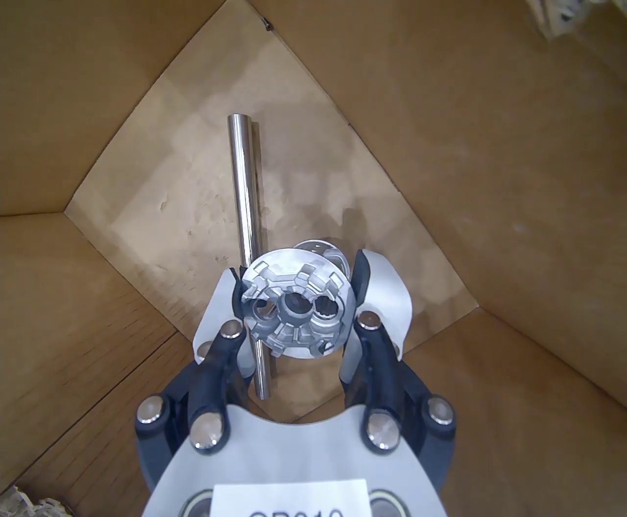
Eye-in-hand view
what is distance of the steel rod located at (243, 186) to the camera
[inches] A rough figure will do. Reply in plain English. It's roughly 6 in from the lens.
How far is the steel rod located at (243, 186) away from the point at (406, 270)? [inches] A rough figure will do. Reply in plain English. It's about 6 in.
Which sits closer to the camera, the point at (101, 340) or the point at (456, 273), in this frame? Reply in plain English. The point at (101, 340) is closer to the camera.
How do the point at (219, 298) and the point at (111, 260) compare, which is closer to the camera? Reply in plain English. The point at (219, 298) is closer to the camera.
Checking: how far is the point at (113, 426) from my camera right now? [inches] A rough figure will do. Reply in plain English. About 5 in.
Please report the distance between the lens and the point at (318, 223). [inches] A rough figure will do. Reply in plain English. Around 7 in.
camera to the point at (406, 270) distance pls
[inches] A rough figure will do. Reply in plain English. About 8 in from the camera.
